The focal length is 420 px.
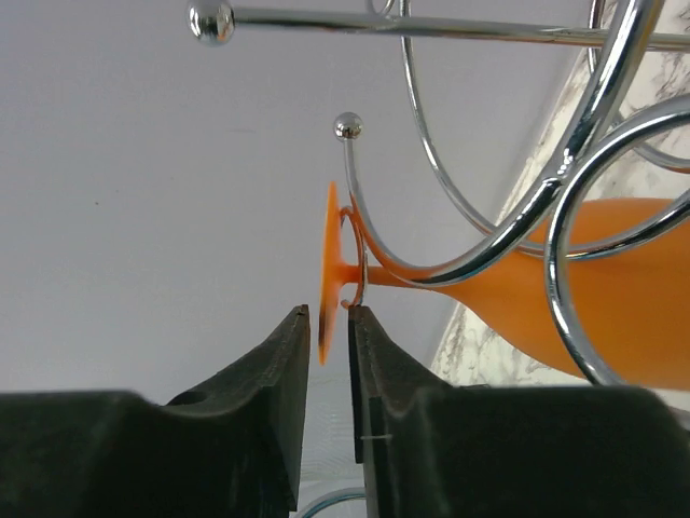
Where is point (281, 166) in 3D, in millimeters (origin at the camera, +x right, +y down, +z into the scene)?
(-75, -107, 474)

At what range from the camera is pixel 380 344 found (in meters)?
0.107

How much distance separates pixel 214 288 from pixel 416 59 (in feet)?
1.335

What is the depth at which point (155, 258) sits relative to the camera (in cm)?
55.0

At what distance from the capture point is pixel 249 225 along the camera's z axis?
1.744ft

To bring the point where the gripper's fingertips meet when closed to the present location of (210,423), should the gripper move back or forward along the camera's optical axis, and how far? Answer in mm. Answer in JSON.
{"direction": "back", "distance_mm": 93}

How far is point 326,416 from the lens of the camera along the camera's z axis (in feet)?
0.915

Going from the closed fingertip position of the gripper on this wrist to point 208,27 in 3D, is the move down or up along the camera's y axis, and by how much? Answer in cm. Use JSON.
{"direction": "up", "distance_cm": 8.6}

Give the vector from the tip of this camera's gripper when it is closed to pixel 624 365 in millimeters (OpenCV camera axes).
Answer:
(106, 18, 3)

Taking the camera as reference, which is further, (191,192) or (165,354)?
(165,354)

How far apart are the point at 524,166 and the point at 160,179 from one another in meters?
0.420

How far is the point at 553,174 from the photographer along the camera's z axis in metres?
0.080

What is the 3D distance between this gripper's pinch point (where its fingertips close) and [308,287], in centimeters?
49.6

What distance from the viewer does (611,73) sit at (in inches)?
2.61

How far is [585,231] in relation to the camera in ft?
0.505

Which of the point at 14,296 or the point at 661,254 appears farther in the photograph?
the point at 14,296

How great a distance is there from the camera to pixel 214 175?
1.543 ft

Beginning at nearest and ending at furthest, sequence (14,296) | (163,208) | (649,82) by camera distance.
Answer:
(649,82) → (163,208) → (14,296)

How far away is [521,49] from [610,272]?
34.2 centimetres

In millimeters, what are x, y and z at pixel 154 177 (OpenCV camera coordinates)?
(-212, -92, 460)

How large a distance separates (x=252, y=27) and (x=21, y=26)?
340 mm

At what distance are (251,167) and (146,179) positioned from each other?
11.6 centimetres

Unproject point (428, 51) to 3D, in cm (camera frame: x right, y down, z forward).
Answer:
(7.6, -20.0, 39.8)

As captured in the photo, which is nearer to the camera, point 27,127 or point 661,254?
point 661,254

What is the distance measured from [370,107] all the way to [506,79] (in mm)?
141

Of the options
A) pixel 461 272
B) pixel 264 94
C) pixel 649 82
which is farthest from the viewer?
pixel 264 94

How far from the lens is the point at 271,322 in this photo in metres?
0.692
